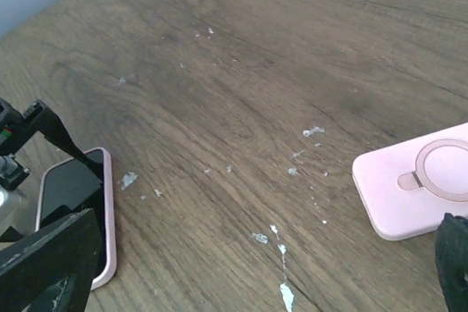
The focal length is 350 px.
**Question:** How far away from the viewer does the soft pink silicone phone case at pixel (106, 274) sit in centimeters?
**Answer:** About 30.0 centimetres.

**Question:** In the wrist cam view, is the soft pink silicone phone case at pixel (106, 274) up or down from where the gripper points, and by how much in centimeters?
**Answer:** Down: 18.4 centimetres.

**Question:** how much do we shift the wrist sideways to center the fingers on the soft pink silicone phone case at pixel (106, 274)
(Unit: centimeters)
**Answer:** Left: 14.3 centimetres.

